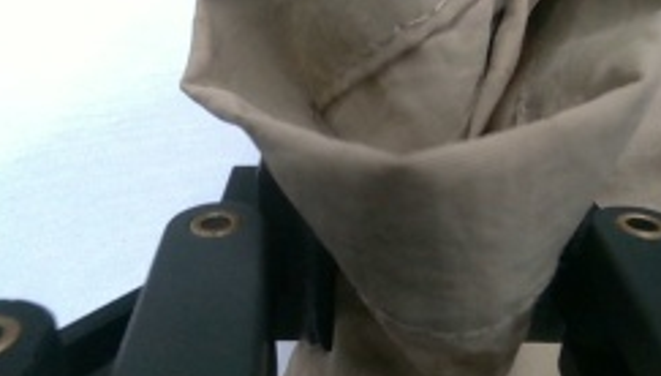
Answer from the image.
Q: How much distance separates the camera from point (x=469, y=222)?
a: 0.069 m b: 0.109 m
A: a: 0.069 m
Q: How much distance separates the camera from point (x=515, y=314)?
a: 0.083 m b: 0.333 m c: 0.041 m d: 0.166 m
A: a: 0.083 m
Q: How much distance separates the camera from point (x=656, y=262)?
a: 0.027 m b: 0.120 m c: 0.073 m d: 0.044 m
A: c: 0.073 m
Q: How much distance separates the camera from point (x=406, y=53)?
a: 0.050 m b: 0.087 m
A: b: 0.087 m
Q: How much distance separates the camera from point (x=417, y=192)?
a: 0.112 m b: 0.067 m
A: b: 0.067 m
